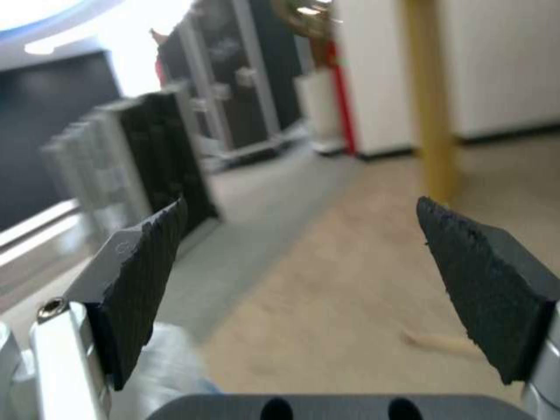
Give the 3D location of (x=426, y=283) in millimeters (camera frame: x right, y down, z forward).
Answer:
(370, 141, 704)

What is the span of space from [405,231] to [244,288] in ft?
1.893

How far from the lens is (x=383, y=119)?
152.9 centimetres

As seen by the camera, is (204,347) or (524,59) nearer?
(204,347)

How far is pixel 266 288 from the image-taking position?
97.2 cm

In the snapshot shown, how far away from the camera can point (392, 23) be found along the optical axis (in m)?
1.343

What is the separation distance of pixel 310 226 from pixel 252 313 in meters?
0.428

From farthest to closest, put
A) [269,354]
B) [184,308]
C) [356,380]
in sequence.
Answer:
[184,308], [269,354], [356,380]

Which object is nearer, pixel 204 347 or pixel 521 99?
pixel 204 347

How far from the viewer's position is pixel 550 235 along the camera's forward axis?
0.656 m

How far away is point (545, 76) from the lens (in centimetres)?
110.4

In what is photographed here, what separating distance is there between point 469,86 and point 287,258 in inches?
40.25

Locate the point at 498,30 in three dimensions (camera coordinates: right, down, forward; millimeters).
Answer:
(898, -554, 1139)

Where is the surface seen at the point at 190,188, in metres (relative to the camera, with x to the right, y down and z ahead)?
(-0.610, -0.107, 1.877)

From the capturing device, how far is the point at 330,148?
1.938 meters

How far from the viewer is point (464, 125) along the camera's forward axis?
4.333ft

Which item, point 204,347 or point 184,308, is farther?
point 184,308

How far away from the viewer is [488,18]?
1.144 metres

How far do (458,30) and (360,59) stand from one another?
45.3 cm

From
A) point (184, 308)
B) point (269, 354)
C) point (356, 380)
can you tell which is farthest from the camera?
point (184, 308)

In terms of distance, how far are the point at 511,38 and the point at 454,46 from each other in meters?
0.198

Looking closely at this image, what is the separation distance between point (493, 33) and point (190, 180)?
1.717 metres

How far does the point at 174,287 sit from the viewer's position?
1.259m
